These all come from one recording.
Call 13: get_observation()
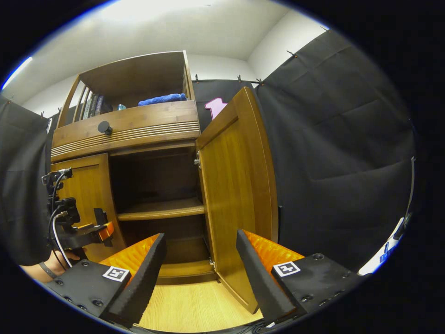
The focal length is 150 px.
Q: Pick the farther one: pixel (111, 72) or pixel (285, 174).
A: Of pixel (111, 72) and pixel (285, 174), the more distant from the viewpoint is pixel (285, 174).
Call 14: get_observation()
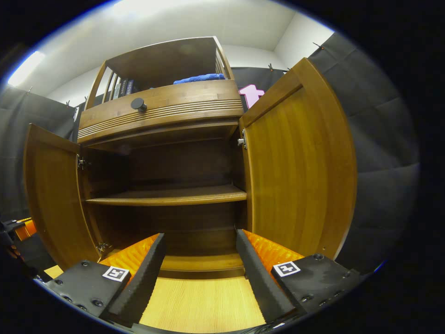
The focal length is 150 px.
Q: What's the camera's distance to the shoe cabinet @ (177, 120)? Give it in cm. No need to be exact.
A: The z-distance from the camera to the shoe cabinet @ (177, 120) is 13 centimetres.
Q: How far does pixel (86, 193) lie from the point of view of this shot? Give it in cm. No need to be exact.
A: From the viewpoint of this photo, pixel (86, 193) is 13 centimetres away.
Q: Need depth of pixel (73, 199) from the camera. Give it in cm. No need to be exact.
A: The depth of pixel (73, 199) is 10 centimetres.
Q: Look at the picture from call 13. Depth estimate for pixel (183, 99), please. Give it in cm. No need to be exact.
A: The camera sees pixel (183, 99) at a depth of 17 centimetres.
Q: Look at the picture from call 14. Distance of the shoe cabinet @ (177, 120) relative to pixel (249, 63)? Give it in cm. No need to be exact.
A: In the real scene, pixel (249, 63) and the shoe cabinet @ (177, 120) are separated by 45 centimetres, point to point.
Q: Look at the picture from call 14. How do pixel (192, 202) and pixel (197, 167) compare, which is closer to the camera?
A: In the depth comparison of pixel (192, 202) and pixel (197, 167), the closer one is pixel (192, 202).
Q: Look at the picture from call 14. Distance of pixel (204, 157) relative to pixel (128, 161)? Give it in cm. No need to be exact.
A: A string stretched from pixel (128, 161) to pixel (204, 157) would measure 16 centimetres.
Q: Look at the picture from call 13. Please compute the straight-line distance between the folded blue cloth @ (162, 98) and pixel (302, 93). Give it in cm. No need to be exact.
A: Measured point to point, the folded blue cloth @ (162, 98) and pixel (302, 93) are 40 centimetres apart.
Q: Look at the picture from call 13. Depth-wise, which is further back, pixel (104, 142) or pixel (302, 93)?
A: Comparing pixel (302, 93) and pixel (104, 142), the more distant object is pixel (302, 93).
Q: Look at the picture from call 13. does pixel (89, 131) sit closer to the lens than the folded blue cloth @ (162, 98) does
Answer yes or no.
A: yes
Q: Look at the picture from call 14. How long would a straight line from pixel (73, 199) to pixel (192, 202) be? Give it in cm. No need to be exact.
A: Pixel (73, 199) and pixel (192, 202) are 14 centimetres apart.
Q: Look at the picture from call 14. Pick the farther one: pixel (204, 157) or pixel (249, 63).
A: Ranking pixel (204, 157) and pixel (249, 63) by depth, the farther comes out as pixel (249, 63).
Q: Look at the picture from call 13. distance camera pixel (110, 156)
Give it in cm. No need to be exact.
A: Relative to the camera, pixel (110, 156) sits at a depth of 13 centimetres.
